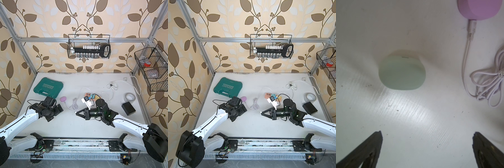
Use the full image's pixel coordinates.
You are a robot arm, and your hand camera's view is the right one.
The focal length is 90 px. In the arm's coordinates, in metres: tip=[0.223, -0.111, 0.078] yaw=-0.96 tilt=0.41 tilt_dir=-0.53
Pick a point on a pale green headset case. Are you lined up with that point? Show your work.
Pale green headset case: pixel (402, 71)
Going straight down, the gripper lands at: (411, 104)
Error right in the picture ≈ -0.015 m
Error up in the picture ≈ 0.057 m
Picture right, in the arm's axes = (cos(yaw), sin(yaw)) = (cos(-0.96), sin(-0.96)) = (0.574, -0.819)
Picture up, in the arm's axes = (-sin(yaw), cos(yaw)) = (0.819, 0.574)
Move = error right · picture right + error up · picture up = -0.015 · (0.574, -0.819) + 0.057 · (0.819, 0.574) = (0.038, 0.045) m
Target = tip + move = (0.223, -0.111) + (0.038, 0.045) = (0.261, -0.066) m
Length of the move = √(0.038² + 0.045²) = 0.059 m
Lined up (within 0.02 m)? 0.059 ≥ 0.02, so no
